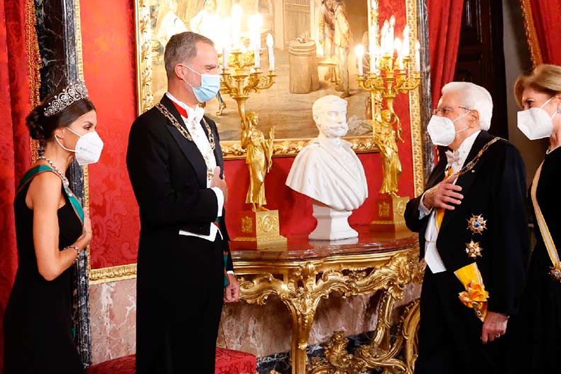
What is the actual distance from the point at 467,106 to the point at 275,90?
207cm

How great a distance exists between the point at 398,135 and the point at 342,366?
1564mm

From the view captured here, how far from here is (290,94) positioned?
5.60 m

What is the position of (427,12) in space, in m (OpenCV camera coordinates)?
(1.02, -1.22, 6.44)

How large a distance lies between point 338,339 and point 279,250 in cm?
103

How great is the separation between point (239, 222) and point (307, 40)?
1.28m

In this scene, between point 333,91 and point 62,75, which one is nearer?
point 62,75

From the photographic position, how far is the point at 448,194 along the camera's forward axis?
354cm

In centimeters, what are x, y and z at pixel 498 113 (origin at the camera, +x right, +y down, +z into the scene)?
(196, -66, 828)

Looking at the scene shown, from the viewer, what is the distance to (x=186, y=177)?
3.60 meters

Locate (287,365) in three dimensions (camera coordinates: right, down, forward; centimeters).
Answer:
(4, 108, 556)

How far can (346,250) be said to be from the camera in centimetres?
488

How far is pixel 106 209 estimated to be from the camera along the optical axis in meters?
4.67

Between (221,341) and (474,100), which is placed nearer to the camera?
(474,100)

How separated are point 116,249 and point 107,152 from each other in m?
0.50

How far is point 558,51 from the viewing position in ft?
25.0

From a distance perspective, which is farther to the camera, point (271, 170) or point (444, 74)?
point (444, 74)

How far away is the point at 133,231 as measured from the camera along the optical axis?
189 inches

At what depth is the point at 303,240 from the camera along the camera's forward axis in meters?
5.31

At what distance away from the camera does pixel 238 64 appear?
4.77m

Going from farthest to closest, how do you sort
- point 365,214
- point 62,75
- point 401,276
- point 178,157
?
point 365,214 → point 401,276 → point 62,75 → point 178,157

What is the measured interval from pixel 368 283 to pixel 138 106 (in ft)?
5.12

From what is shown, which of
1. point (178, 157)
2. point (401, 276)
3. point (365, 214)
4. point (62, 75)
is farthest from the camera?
point (365, 214)
